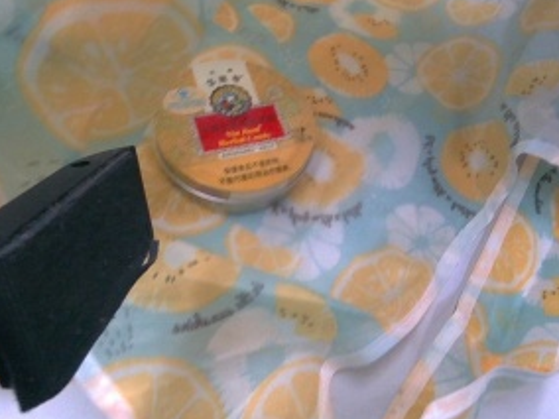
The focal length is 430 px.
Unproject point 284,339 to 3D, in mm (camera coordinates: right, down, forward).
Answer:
(2, 47, 157)

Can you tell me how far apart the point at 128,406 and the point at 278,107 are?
0.425 feet

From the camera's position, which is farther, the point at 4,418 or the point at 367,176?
the point at 367,176

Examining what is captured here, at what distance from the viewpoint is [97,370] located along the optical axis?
0.464 feet

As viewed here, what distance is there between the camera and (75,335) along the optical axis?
72 millimetres

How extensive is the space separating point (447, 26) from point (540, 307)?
0.175m

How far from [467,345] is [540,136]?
0.102m

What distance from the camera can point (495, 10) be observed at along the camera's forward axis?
243 mm

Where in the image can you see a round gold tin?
(233, 138)

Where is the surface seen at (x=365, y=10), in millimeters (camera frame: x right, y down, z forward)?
(55, -126, 264)

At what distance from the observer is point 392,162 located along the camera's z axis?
21.6cm

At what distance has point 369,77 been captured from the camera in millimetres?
241

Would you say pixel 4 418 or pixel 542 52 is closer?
pixel 4 418

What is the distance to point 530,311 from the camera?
0.609 feet

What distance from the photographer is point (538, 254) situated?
201 millimetres

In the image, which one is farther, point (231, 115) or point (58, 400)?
point (231, 115)

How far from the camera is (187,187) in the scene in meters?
0.181

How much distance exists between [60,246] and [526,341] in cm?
18.5
